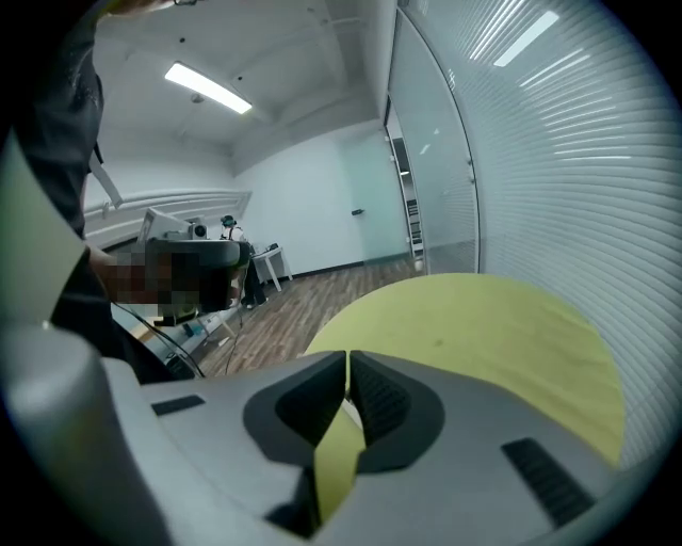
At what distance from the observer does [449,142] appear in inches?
27.27

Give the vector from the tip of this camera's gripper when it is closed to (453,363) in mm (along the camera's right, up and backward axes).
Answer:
(235, -140, -164)

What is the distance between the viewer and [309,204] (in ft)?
9.31

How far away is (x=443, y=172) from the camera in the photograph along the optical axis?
0.89 m

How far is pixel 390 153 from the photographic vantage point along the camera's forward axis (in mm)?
2270

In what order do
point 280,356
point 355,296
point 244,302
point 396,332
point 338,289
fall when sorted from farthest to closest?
point 244,302 → point 338,289 → point 355,296 → point 280,356 → point 396,332

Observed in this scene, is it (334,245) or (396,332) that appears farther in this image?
(334,245)

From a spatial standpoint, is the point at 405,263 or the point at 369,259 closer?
the point at 405,263

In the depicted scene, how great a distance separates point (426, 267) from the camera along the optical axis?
1.83 metres

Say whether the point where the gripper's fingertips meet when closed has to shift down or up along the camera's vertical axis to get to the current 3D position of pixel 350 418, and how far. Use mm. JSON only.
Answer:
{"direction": "down", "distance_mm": 217}

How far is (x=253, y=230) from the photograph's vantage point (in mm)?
3242

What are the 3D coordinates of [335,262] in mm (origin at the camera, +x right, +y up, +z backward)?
(-168, 147, -3146)

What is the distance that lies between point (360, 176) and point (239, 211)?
2736 millimetres

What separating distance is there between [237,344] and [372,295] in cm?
192.2

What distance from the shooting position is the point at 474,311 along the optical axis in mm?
370

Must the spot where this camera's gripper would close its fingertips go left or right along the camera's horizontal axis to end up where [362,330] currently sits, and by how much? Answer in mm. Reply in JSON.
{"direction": "right", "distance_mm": 63}

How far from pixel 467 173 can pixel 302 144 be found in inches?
114.98

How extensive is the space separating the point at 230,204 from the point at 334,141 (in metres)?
2.49

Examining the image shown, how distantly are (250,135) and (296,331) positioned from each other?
12.699ft

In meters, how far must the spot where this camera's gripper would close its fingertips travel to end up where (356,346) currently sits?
0.33

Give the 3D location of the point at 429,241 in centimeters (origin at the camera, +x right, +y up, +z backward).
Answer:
(89.5, 29.9, -154.4)

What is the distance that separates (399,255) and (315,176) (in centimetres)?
208.4

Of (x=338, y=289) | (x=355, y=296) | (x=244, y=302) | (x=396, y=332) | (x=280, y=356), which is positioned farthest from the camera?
(x=244, y=302)

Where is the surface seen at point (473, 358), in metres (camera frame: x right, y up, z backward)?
(0.273, -0.186, -0.259)

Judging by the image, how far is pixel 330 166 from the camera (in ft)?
8.32

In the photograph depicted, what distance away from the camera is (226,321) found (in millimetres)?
2257
